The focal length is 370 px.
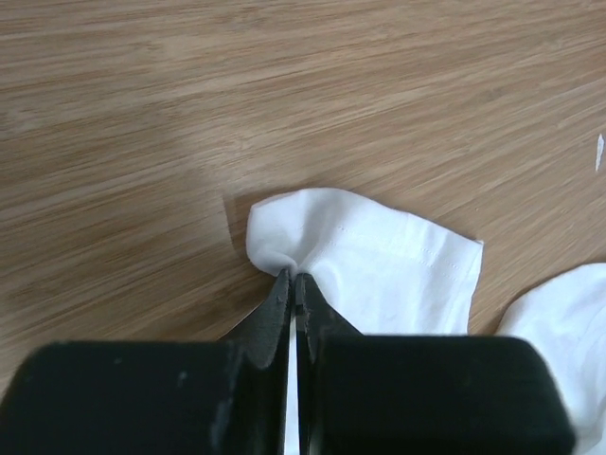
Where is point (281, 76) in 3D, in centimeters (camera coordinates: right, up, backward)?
(-0.8, 5.5, -13.3)

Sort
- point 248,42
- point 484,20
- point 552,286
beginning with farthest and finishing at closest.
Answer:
point 552,286, point 484,20, point 248,42

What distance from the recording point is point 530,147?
0.757ft

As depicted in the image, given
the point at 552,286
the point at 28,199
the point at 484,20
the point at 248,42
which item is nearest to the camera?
the point at 28,199

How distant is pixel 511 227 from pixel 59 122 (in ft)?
0.806

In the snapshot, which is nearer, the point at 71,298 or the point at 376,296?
the point at 71,298

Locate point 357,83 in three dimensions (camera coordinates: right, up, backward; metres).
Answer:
(0.022, 0.059, -0.151)

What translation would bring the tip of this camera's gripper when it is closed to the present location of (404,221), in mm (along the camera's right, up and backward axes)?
(51, 22, -27)

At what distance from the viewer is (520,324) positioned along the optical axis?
265 mm

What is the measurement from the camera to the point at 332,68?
0.471ft

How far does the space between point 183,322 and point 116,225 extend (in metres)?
0.042

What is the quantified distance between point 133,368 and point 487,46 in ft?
0.716

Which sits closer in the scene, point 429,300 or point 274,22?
point 274,22

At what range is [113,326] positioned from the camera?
0.120 meters

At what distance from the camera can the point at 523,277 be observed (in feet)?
0.857

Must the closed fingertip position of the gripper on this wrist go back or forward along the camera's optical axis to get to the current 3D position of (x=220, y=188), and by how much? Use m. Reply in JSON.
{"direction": "back", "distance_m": 0.019}

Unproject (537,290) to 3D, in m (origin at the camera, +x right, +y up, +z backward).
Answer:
(0.172, -0.045, -0.271)

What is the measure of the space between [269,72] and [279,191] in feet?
0.141

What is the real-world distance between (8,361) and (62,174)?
5.7 centimetres

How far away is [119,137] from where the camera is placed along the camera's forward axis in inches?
4.34

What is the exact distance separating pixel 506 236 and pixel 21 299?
25.0 centimetres

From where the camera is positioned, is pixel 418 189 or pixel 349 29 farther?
pixel 418 189

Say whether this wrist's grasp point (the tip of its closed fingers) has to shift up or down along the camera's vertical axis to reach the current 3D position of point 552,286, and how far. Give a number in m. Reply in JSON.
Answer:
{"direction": "down", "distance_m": 0.026}

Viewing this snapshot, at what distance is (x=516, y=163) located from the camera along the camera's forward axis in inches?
8.90

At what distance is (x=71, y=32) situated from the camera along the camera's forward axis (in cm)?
9.9

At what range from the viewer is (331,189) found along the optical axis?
15.4 centimetres

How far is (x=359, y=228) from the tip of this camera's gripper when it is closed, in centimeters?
3.6
